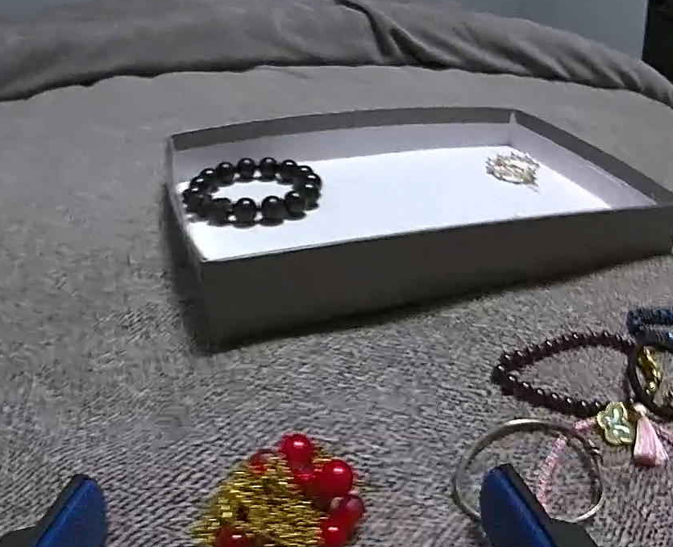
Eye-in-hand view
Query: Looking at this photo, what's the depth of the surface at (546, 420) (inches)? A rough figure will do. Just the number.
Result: 6
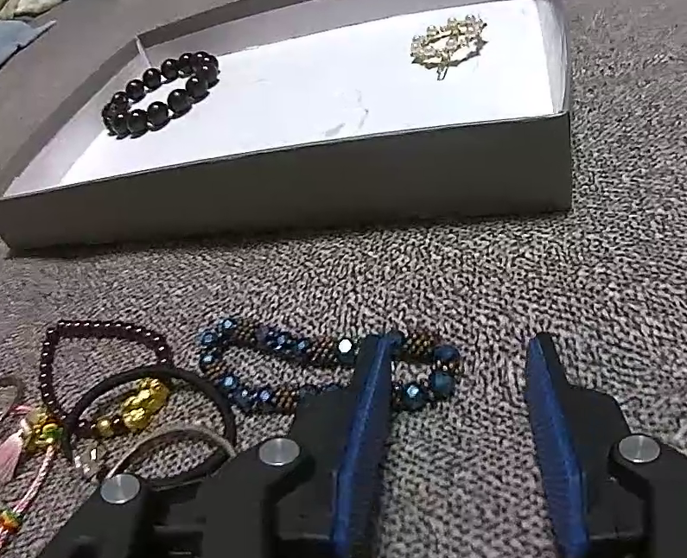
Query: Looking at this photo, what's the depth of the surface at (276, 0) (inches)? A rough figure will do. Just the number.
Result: 12
